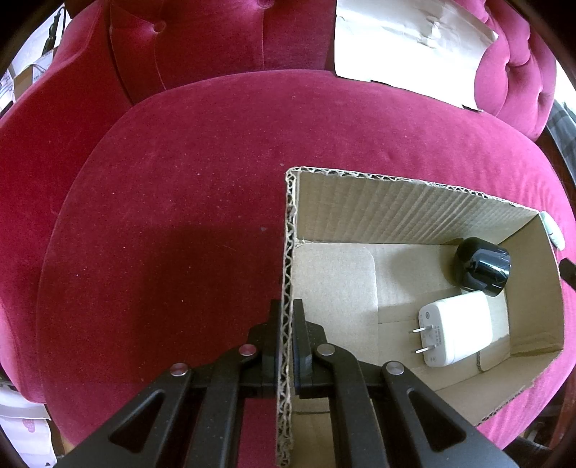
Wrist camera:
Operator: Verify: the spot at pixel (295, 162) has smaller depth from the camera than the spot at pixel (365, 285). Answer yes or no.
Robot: No.
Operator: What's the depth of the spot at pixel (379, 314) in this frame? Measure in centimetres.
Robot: 12.8
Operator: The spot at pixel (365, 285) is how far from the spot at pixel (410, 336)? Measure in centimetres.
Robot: 4.8
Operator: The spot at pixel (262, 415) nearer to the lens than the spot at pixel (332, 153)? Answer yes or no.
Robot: Yes.
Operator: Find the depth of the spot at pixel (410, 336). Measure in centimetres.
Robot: 12.0
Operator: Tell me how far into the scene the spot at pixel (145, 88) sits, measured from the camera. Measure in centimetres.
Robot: 27.7
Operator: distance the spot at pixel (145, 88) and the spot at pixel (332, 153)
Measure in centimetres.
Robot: 39.5
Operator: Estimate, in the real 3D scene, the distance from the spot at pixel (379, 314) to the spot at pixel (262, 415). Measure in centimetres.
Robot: 9.8
